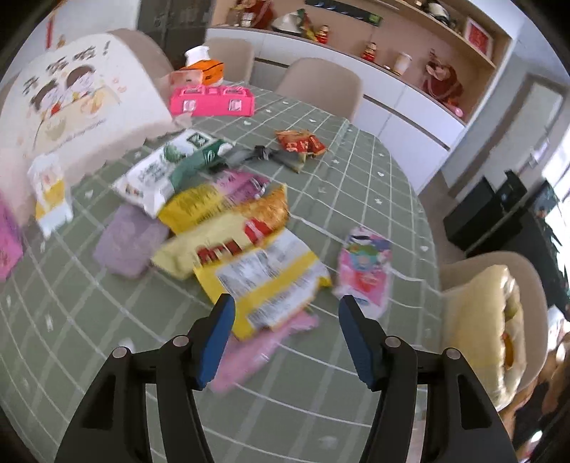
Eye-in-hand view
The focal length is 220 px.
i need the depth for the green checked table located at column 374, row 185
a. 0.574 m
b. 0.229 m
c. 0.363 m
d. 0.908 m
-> c
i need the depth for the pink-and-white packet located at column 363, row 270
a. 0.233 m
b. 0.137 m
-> a
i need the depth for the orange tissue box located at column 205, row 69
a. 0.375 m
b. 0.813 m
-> a
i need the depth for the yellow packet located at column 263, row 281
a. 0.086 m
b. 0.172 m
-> b
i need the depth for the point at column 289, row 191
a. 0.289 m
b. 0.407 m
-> a
